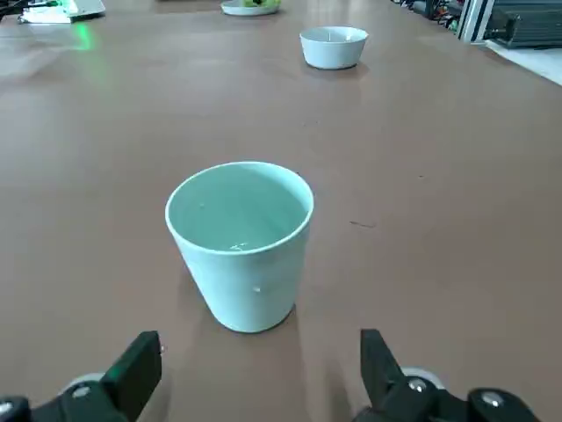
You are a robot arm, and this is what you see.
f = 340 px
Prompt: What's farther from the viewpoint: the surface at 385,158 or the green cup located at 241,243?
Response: surface at 385,158

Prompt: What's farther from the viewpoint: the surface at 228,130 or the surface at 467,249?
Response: surface at 228,130

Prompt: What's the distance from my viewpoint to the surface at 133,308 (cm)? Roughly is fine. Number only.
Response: 22

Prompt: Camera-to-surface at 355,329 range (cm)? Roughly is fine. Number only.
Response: 21

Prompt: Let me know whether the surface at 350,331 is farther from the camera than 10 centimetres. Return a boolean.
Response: True

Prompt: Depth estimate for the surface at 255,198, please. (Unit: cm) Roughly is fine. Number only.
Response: 22

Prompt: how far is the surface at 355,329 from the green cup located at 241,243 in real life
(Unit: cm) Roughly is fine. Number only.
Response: 9

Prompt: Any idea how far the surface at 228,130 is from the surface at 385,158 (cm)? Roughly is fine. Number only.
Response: 19

